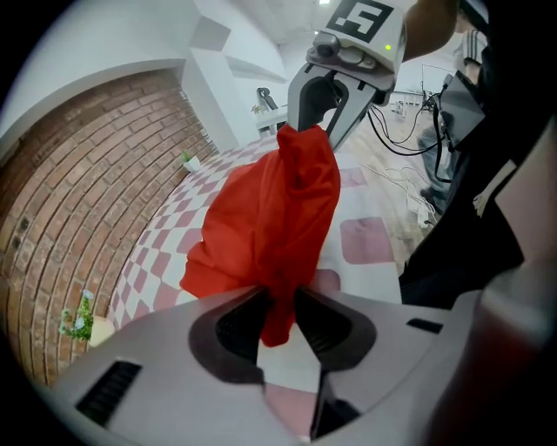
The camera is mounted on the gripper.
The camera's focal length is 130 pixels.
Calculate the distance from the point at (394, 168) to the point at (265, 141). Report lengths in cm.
about 149.9cm
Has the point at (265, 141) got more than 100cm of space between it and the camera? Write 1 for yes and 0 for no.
0
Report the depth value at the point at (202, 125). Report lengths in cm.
about 73.7cm
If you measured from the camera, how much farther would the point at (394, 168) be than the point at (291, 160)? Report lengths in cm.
about 101.2cm
